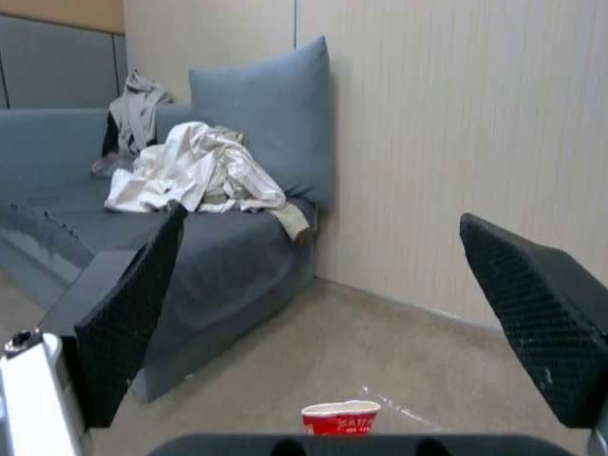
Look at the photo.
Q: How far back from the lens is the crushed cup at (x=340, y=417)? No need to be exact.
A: Roughly 63 cm
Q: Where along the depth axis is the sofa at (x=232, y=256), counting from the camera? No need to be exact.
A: Roughly 87 cm
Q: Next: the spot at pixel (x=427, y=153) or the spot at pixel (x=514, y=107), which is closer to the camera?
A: The spot at pixel (x=514, y=107)
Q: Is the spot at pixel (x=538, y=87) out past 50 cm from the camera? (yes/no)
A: Yes
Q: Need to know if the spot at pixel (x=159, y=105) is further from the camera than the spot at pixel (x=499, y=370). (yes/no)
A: Yes
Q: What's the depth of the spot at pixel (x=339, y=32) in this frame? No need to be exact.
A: Roughly 112 cm
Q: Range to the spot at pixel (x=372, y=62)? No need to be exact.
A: Roughly 108 cm
